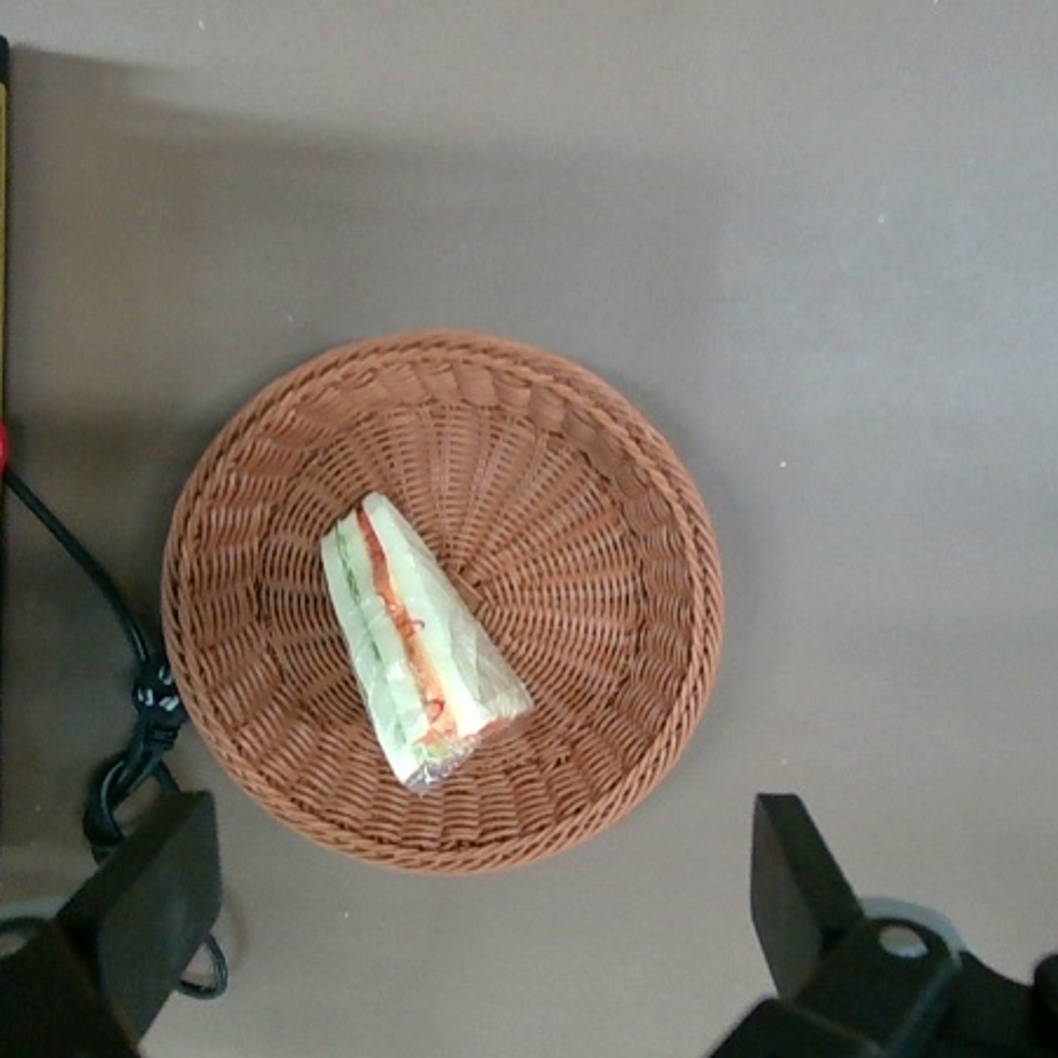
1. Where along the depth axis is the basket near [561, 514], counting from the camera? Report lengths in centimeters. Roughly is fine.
51
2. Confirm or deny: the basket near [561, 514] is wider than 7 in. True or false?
true
